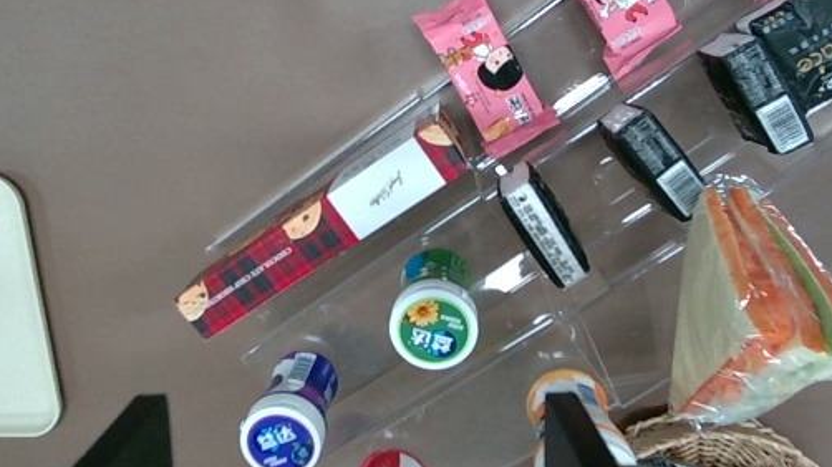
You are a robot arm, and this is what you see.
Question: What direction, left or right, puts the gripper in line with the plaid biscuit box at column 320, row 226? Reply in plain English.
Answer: Pretty sure it's left.

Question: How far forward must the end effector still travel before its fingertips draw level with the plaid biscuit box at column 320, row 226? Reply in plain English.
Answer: Looks like 0.292 meters.

